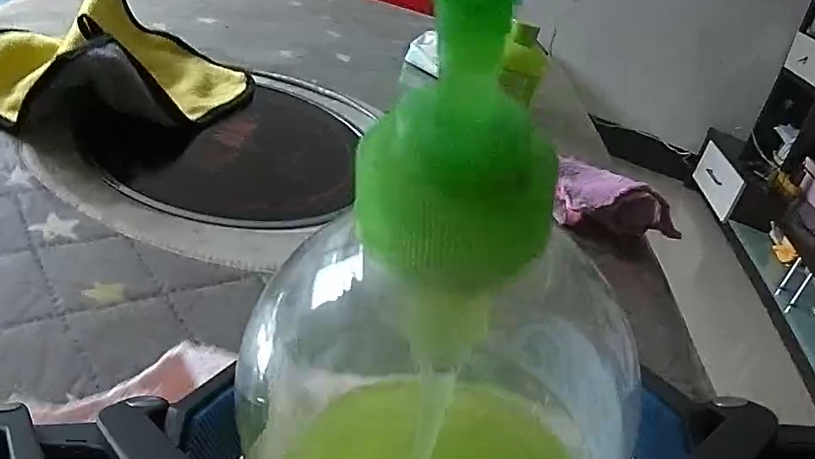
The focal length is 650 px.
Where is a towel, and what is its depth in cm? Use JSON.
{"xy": [595, 195], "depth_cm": 50.6}
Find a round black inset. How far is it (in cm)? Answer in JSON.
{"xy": [272, 164], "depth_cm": 45.8}
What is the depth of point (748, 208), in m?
2.415
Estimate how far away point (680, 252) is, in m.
2.277
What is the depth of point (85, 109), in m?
0.398
